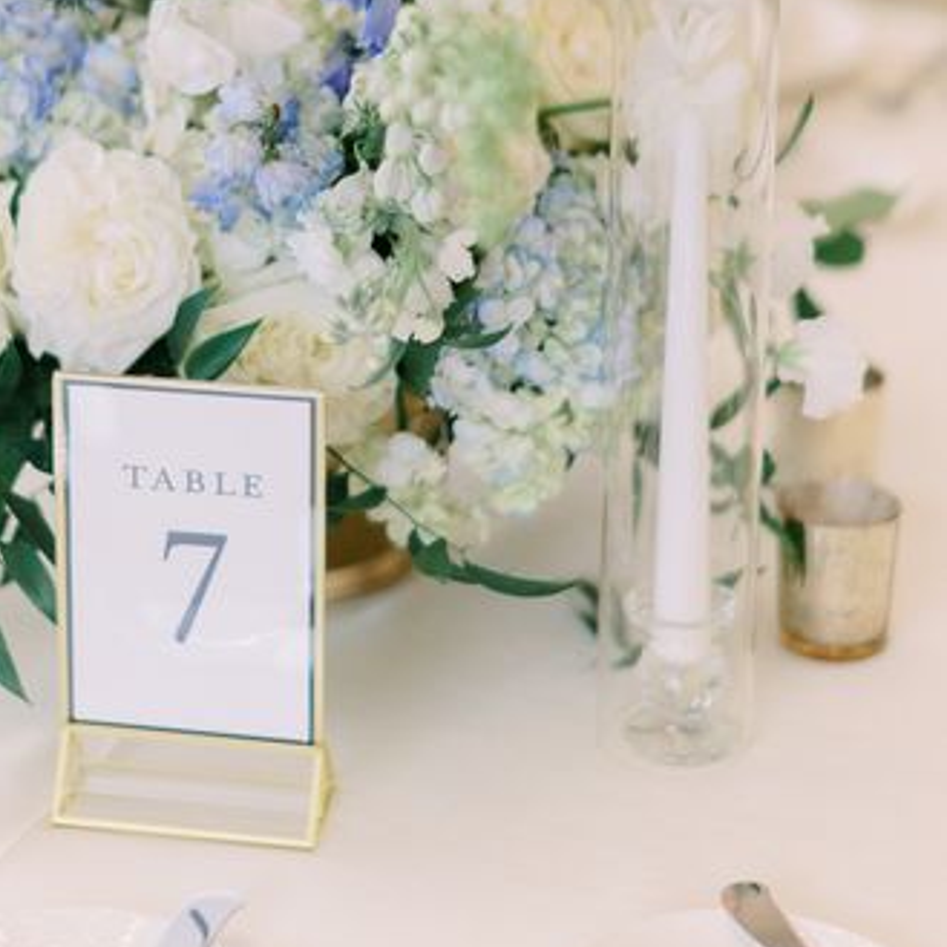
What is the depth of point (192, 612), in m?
1.111
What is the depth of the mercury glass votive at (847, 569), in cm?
125.0
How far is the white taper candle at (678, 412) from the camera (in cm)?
112.0
